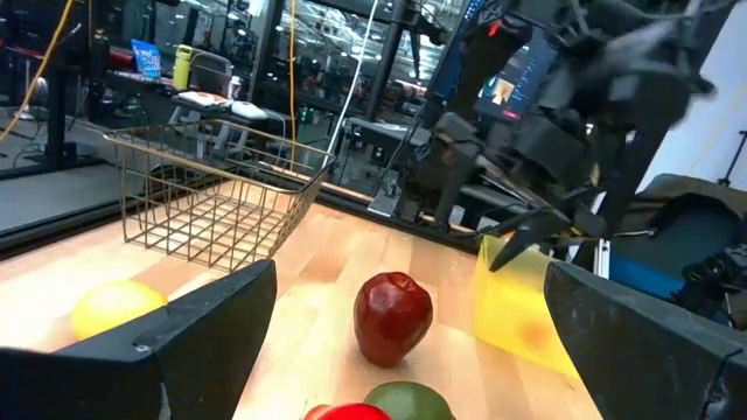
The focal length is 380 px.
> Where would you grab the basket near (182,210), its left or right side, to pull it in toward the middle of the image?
right
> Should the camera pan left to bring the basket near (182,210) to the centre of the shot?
yes
